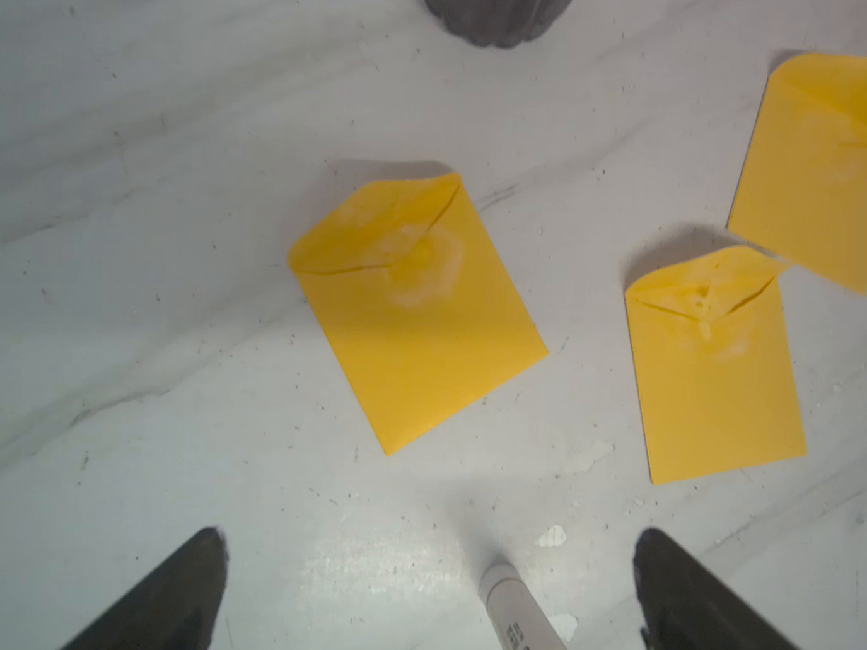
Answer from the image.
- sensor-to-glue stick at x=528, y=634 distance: 7.3 in
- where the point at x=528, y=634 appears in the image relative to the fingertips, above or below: below
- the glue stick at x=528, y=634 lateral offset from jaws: right by 1.6 in
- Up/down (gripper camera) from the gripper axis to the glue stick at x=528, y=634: down
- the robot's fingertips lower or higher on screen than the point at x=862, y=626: higher
